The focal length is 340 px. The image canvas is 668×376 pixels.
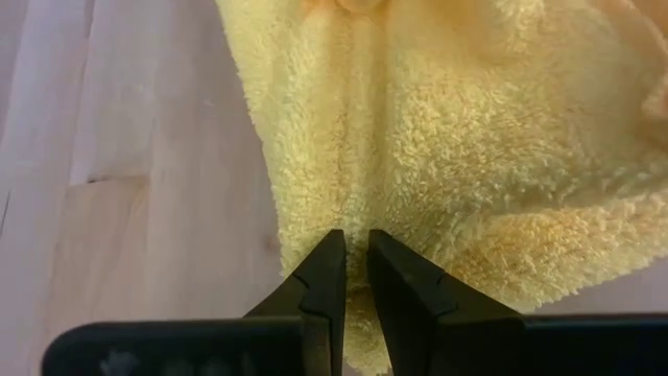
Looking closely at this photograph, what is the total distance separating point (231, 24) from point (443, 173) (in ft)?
0.31

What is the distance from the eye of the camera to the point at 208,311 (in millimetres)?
121

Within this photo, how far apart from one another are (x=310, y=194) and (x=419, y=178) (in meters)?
0.03

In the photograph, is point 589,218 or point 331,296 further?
point 589,218

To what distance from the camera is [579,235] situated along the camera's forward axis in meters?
0.09

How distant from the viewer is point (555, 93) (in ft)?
0.31

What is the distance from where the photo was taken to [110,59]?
0.529 ft

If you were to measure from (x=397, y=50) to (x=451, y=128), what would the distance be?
0.03 m

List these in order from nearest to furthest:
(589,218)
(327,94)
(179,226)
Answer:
(589,218)
(327,94)
(179,226)

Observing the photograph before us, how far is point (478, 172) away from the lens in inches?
3.70

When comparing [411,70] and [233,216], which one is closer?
[411,70]

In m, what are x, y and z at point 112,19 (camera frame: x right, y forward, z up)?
(-0.109, 0.167, 0.084)

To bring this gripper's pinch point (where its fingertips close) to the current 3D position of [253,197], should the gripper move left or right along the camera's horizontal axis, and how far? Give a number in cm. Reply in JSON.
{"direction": "left", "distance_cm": 4.0}

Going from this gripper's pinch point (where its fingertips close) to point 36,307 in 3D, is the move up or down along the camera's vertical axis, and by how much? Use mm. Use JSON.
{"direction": "down", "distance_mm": 30}

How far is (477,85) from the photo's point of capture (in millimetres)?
101

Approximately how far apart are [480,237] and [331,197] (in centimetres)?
4.4

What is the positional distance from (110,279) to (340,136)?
0.11m

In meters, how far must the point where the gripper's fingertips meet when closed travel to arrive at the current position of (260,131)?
0.05

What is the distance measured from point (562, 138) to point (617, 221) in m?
0.03

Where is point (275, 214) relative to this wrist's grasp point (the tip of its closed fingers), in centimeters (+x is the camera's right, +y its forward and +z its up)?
(-3.1, 1.4, 0.9)

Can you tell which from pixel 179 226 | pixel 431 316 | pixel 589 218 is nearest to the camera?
pixel 431 316

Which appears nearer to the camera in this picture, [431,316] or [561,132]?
[431,316]

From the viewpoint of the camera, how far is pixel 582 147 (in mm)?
88

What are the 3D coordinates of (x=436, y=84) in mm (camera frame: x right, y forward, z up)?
(32, 103, 32)

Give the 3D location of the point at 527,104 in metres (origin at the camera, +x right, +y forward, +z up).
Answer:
(0.056, 0.096, 0.024)

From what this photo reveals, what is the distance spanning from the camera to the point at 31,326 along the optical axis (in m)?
0.14

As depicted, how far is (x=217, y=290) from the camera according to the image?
122 mm
